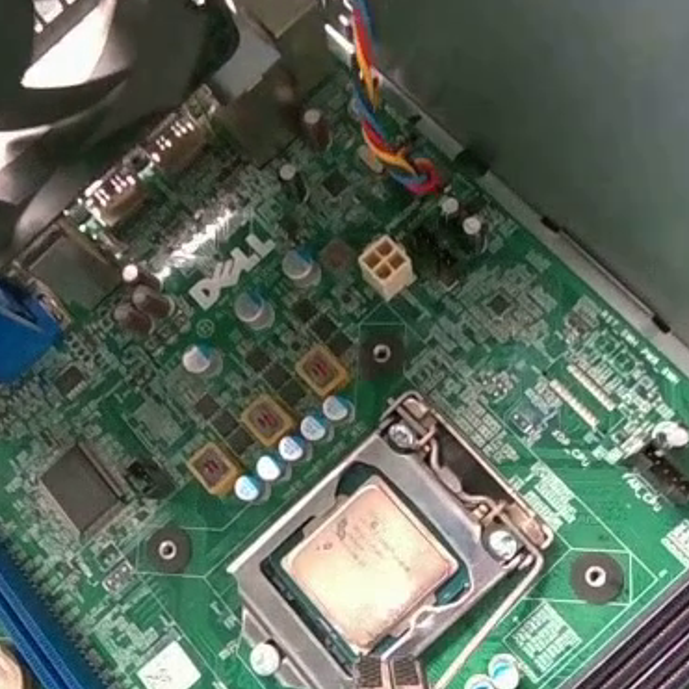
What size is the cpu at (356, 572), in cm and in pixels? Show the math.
Actual span ≈ 3.2 cm
Endpoints: (318, 608), (417, 518)
Apparent span = √((417 - 318)² + (608 - 518)²) = 134 px
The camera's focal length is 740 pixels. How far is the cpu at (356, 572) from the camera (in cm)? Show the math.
Distance = focal length · actual span / apparent span = 740 · 3.2 / 134 = 17.7 cm
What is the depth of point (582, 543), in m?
0.175
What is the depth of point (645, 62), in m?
0.120
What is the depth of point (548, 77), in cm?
14.6
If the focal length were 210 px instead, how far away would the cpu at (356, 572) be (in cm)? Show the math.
Distance = focal length · actual span / apparent span = 210 · 3.2 / 134 = 5.0 cm
